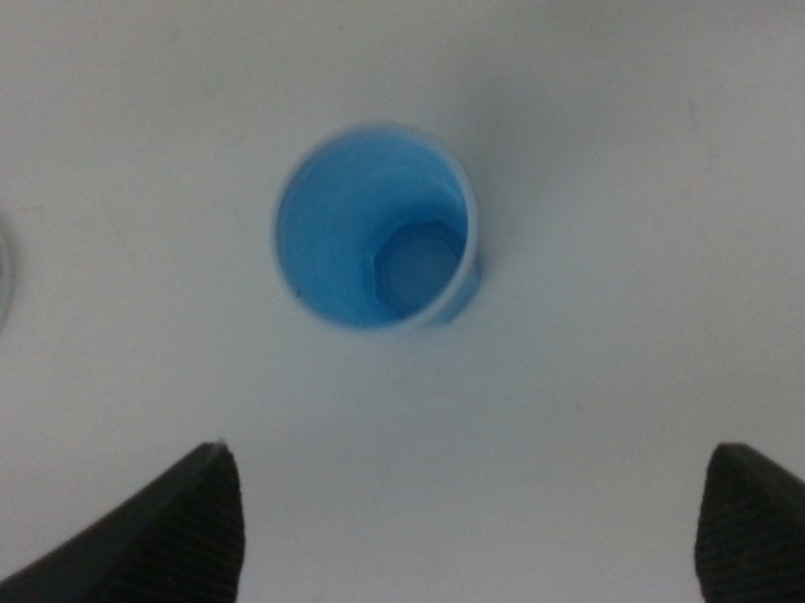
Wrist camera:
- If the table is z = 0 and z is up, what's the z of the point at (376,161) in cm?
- roughly 6.4 centimetres
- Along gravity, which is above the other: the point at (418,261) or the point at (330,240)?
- the point at (330,240)
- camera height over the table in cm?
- roughly 30.7 centimetres
